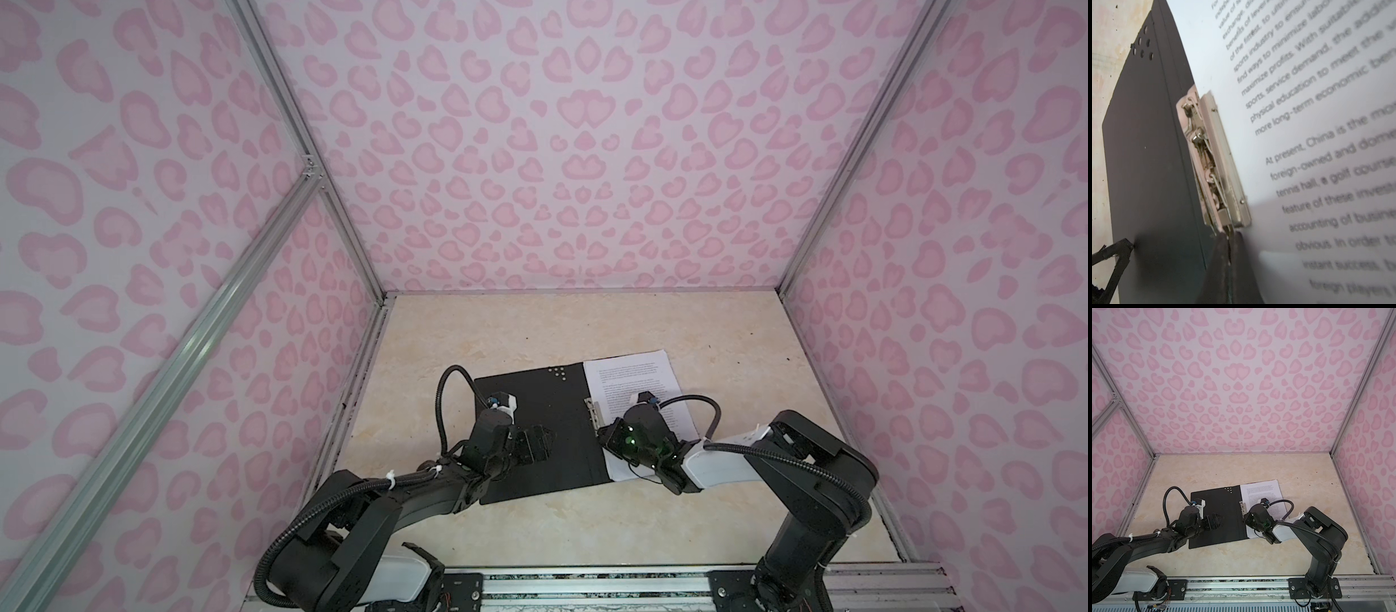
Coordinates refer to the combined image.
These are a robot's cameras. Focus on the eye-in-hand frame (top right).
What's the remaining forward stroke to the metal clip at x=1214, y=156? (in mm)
25 mm

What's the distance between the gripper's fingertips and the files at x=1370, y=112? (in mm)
81 mm

